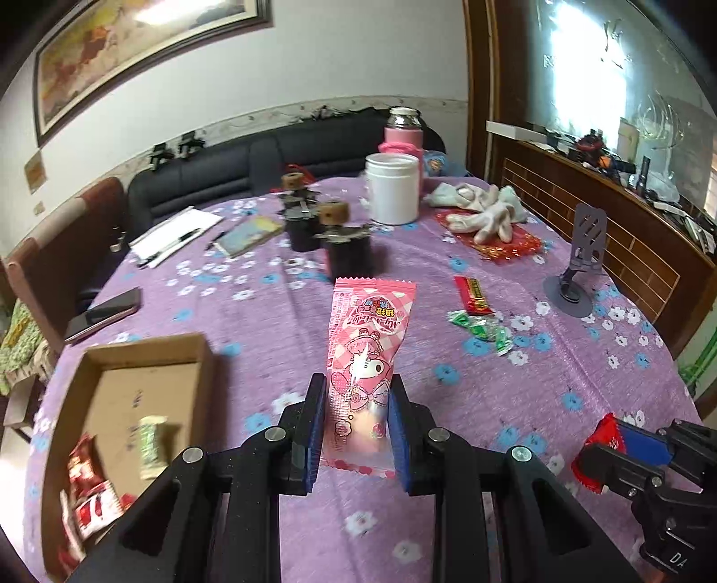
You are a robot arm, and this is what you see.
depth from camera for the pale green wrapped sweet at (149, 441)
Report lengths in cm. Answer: 16.2 cm.
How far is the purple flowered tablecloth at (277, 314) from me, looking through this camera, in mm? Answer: 294 mm.
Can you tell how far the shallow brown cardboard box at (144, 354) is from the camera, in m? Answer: 0.232 m.
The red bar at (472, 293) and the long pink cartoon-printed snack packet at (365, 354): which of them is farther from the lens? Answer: The red bar.
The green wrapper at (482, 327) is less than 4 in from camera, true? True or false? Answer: False.
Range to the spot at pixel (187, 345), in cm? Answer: 23.3 cm.
